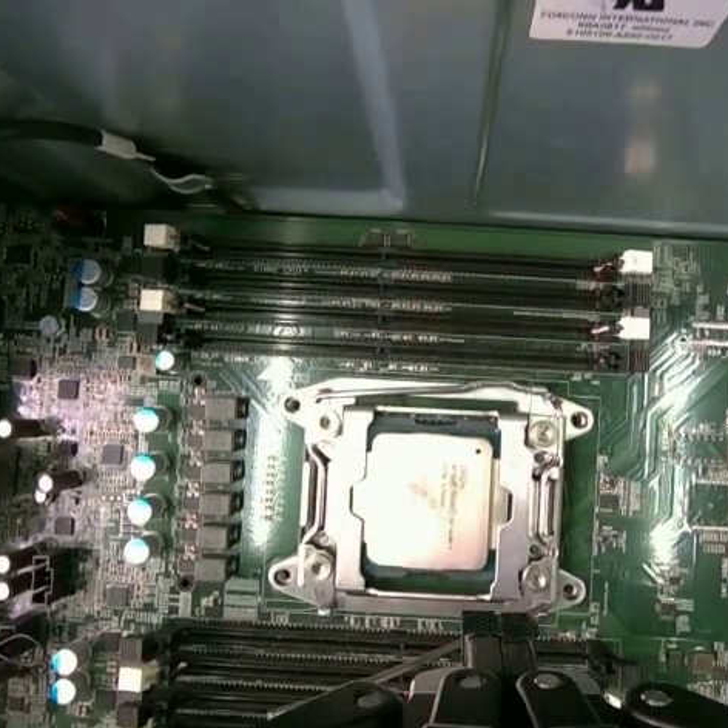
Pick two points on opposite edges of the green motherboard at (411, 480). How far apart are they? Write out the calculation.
Real size ≈ 14.0 cm
Endpoints: (411, 224), (411, 656)
Size in the image = 656 - 224 = 432 px
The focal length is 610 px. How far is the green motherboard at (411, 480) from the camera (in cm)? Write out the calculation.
Distance from the camera = focal length · real size / size in the image = 610 · 14.0 / 432 = 19.8 cm
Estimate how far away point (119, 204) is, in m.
0.202
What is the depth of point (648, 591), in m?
0.199
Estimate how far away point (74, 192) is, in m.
0.190
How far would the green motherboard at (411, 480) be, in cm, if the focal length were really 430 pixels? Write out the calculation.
Distance from the camera = focal length · real size / size in the image = 430 · 14.0 / 432 = 13.9 cm
